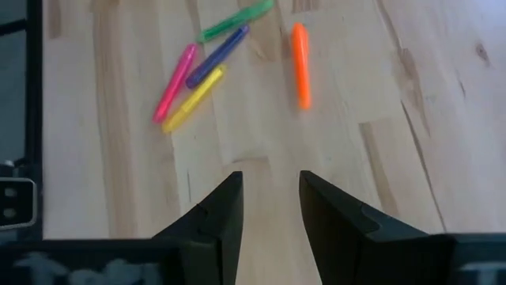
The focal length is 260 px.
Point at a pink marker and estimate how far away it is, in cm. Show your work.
Pixel: (182, 70)
Edges: (157, 122), (193, 43)
Size in pixels = √((193 - 157)² + (122 - 43)²) = 87 px
True size ≈ 9.1 cm
Distance = focal length × true size / size in pixels = 260 × 9.1 / 87 = 27.2 cm
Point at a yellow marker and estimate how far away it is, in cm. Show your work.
Pixel: (175, 121)
Edges: (164, 131), (225, 67)
Size in pixels = √((225 - 164)² + (131 - 67)²) = 88 px
True size ≈ 9.0 cm
Distance = focal length × true size / size in pixels = 260 × 9.0 / 88 = 26.6 cm
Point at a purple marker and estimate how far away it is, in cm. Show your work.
Pixel: (220, 54)
Edges: (187, 86), (248, 26)
Size in pixels = √((248 - 187)² + (86 - 26)²) = 86 px
True size ≈ 8.8 cm
Distance = focal length × true size / size in pixels = 260 × 8.8 / 86 = 26.6 cm
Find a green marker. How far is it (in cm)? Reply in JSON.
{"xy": [251, 12], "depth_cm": 27.1}
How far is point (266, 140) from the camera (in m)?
0.24
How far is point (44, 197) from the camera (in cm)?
25.8
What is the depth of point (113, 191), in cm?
25.2
